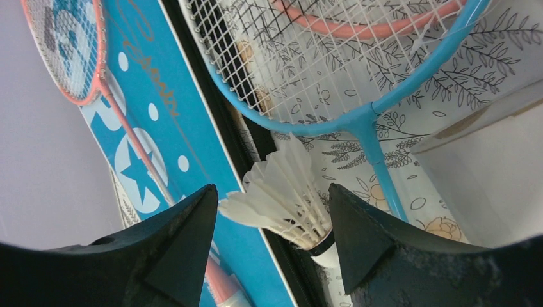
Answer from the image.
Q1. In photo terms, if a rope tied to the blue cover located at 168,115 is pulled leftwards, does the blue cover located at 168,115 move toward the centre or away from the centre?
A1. Away from the centre.

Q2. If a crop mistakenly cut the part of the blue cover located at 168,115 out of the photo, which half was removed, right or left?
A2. Left.

